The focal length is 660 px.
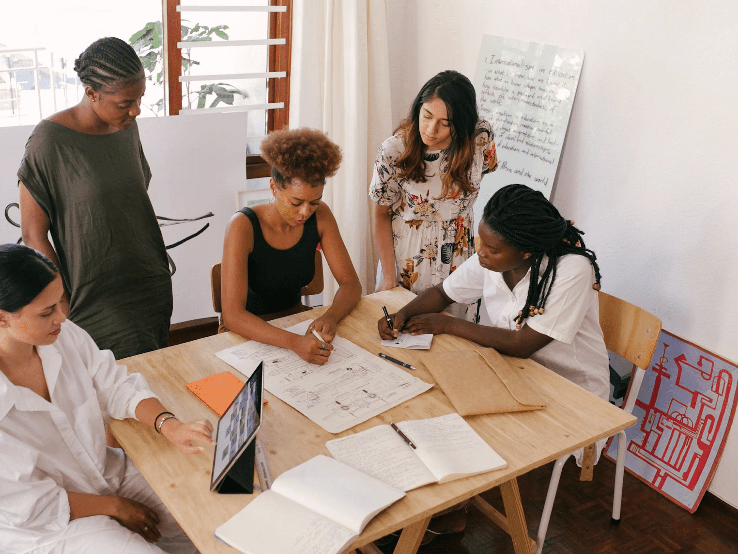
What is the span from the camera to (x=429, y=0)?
3.50 m

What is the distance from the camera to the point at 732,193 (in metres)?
2.28

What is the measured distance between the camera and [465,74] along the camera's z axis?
340 centimetres

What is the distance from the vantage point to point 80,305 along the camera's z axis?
2.09 metres

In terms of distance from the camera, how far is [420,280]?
104 inches

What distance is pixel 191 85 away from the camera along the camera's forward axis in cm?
327

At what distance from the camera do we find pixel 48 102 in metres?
3.00

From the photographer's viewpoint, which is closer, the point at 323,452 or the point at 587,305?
the point at 323,452

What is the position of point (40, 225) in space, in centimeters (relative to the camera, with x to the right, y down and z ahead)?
(-95, -15, 190)

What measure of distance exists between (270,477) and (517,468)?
54 cm

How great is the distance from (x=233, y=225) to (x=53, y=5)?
1594 mm

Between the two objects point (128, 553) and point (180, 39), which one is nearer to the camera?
point (128, 553)

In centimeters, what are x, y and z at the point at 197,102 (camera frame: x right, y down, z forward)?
(-86, -87, 331)

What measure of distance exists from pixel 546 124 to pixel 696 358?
116 centimetres

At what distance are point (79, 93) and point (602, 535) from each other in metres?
2.88

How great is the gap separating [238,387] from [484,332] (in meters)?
0.75

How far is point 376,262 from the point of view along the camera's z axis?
379cm

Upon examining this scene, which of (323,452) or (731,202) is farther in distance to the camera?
(731,202)

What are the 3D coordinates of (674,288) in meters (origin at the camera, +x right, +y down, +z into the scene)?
(1.16, 0.04, 2.52)

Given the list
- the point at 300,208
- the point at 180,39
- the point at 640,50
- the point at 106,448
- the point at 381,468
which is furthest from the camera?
the point at 180,39

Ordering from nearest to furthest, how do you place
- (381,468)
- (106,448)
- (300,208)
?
(381,468)
(106,448)
(300,208)

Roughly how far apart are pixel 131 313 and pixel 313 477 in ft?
3.60

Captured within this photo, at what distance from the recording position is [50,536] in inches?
56.2
